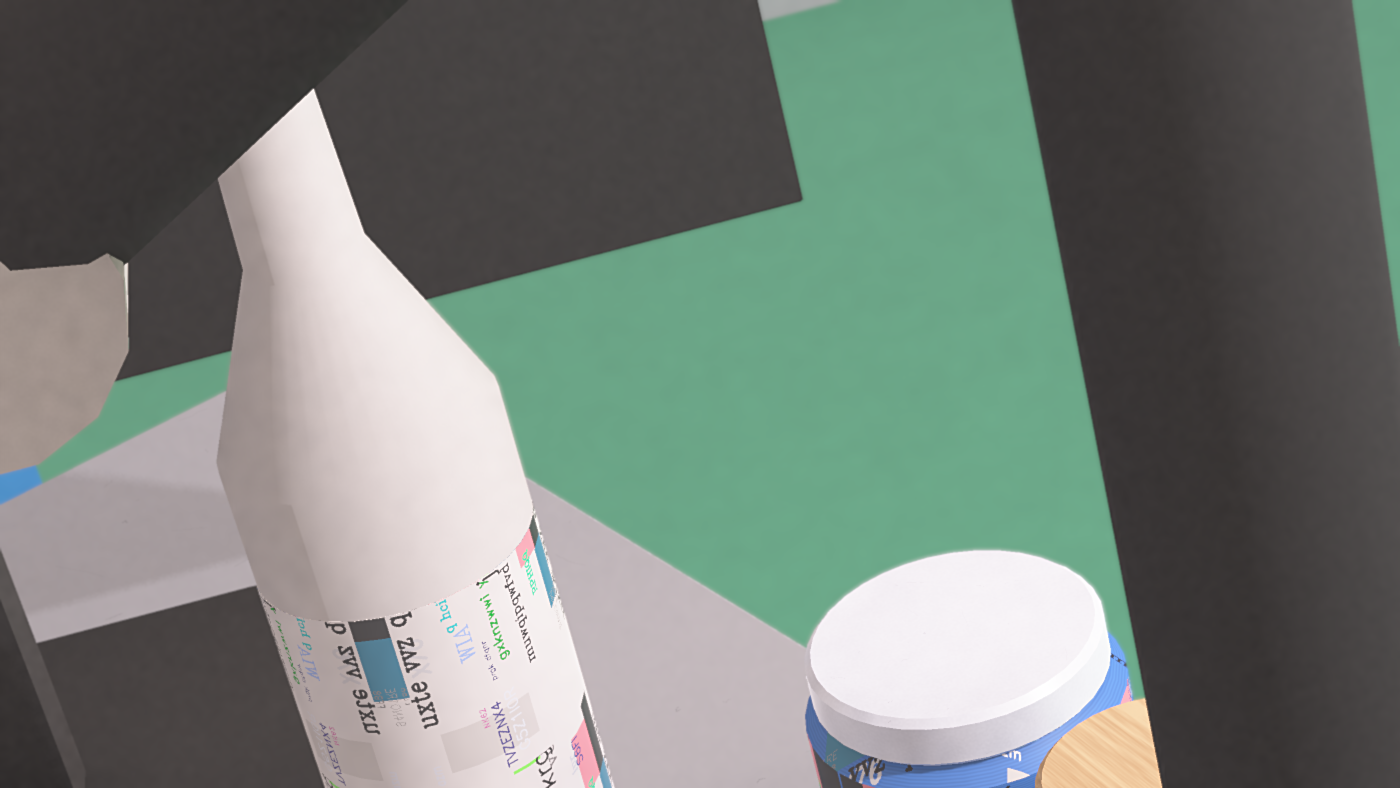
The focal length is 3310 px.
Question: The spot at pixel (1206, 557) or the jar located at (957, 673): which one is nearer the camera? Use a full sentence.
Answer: The spot at pixel (1206, 557) and the jar located at (957, 673) differ in depth, and the closer of them is the spot at pixel (1206, 557).

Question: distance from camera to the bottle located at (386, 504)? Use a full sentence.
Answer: From where the picture was taken, the bottle located at (386, 504) is about 83.1 cm away.

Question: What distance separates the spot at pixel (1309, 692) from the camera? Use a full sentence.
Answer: The spot at pixel (1309, 692) is at a depth of 54.8 cm.

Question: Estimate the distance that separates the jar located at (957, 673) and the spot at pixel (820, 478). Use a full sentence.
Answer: The segment joining the jar located at (957, 673) and the spot at pixel (820, 478) has a length of 178.6 cm.

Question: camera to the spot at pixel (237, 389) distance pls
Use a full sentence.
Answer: Relative to the camera, the spot at pixel (237, 389) sits at a depth of 84.0 cm.

